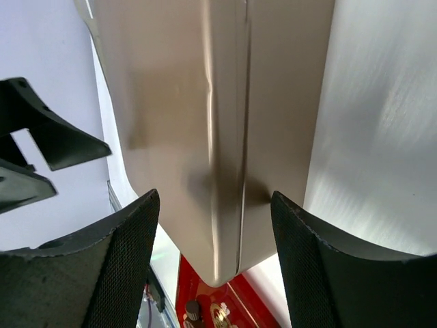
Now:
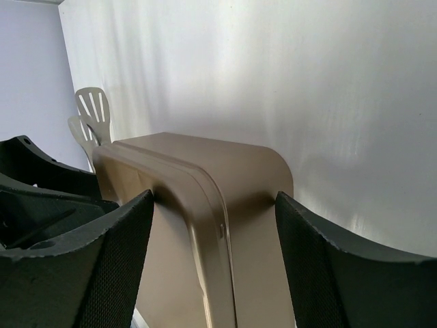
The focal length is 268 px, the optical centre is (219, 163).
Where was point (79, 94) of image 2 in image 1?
out of view
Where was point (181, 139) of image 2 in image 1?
out of view
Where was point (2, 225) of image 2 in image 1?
moved
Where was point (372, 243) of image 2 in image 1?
on the gripper
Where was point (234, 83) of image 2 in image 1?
out of view
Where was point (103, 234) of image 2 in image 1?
on the gripper
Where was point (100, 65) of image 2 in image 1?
out of view
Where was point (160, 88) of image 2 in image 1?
out of view
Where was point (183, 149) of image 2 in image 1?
out of view
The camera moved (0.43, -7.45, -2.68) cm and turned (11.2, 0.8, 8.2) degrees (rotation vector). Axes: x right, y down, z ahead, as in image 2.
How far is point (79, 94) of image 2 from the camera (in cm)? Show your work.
Same point in image 1: out of view, so can't triangulate
Depth ≈ 38.7 cm
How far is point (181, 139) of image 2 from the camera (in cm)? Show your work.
Same point in image 1: out of view, so can't triangulate
Depth ≈ 23.3 cm
